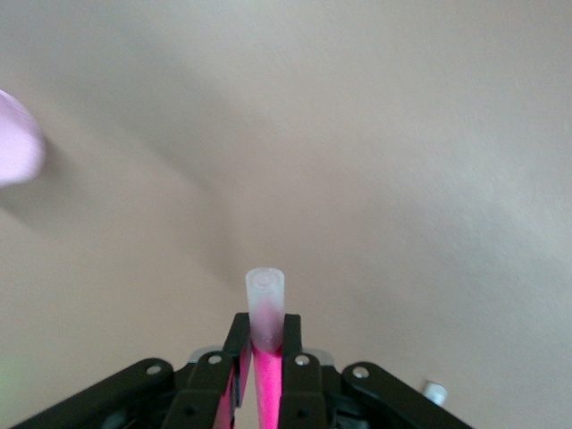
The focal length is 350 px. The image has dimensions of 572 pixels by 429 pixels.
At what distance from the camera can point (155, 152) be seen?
0.284 m

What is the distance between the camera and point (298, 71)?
0.249m

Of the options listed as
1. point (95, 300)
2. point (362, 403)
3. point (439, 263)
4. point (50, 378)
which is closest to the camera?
point (362, 403)

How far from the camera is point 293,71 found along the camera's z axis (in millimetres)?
250

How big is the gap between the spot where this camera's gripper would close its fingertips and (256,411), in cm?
26.4

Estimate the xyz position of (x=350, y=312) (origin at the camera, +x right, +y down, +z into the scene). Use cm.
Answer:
(5.7, 8.6, 31.9)

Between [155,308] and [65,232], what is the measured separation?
0.360 feet

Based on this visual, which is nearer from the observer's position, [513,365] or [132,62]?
[132,62]

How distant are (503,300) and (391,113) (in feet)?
0.623

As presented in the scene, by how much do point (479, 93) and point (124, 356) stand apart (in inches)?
16.13

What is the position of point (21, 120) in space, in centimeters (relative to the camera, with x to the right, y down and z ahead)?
(-21.7, -8.0, 27.9)

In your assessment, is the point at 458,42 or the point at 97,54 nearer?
the point at 458,42

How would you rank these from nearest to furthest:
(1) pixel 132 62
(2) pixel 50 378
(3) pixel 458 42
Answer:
(3) pixel 458 42 → (1) pixel 132 62 → (2) pixel 50 378

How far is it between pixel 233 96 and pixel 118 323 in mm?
257

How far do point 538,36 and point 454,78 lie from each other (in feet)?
0.178

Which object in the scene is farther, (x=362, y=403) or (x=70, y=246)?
(x=70, y=246)

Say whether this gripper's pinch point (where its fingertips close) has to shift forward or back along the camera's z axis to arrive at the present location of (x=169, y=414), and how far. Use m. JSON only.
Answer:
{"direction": "back", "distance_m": 0.079}

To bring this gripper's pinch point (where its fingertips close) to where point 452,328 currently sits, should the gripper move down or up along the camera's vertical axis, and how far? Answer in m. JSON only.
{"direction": "down", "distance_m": 0.038}

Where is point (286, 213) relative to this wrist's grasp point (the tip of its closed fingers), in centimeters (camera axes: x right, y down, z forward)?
(0.9, -6.7, 12.6)

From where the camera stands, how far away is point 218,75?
256 mm

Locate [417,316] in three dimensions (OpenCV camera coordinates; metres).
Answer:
(0.117, 0.089, 0.313)

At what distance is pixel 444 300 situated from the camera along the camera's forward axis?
303 millimetres

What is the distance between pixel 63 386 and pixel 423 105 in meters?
0.476

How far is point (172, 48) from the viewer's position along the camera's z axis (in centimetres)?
25.3

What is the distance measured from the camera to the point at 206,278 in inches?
12.69

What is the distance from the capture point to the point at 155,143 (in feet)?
0.922

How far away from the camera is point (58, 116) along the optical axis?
282mm
